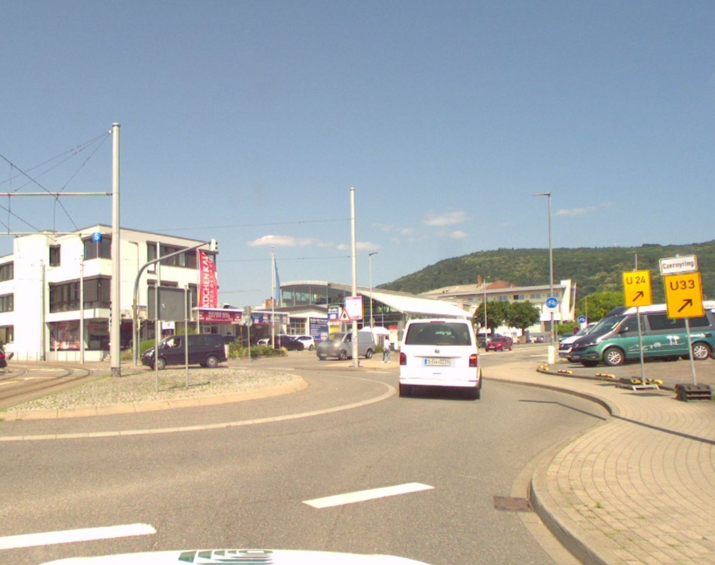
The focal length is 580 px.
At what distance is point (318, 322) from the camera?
71.0 metres

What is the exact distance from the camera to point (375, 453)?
7548 mm

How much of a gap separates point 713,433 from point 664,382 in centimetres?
858

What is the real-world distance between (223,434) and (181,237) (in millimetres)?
47551

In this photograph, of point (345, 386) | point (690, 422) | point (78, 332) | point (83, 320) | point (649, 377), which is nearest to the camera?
point (690, 422)

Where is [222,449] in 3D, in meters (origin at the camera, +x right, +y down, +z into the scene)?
(-1.82, 2.21, 7.45)

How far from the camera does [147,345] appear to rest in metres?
41.9

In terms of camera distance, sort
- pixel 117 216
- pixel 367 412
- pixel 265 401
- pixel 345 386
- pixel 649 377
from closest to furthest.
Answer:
pixel 367 412
pixel 265 401
pixel 345 386
pixel 649 377
pixel 117 216

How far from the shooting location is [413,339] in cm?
1461

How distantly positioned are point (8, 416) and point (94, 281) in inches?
1523

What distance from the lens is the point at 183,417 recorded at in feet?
33.1

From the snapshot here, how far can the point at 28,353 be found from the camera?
48.6 metres

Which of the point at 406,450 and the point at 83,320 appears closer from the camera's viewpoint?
the point at 406,450

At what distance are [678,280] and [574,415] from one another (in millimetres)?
3955

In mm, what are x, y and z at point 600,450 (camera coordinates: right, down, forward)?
(2739, 1990, 7601)

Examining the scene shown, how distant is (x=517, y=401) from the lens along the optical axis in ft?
47.0

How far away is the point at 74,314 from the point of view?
4501 centimetres

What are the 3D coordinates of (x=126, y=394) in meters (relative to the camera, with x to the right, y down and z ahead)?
(-5.68, 2.68, 13.23)

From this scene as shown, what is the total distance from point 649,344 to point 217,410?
18.8m

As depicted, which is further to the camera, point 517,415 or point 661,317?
point 661,317

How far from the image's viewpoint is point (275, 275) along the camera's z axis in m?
43.2

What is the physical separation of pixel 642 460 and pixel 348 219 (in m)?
26.0

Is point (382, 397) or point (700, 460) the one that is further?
point (382, 397)
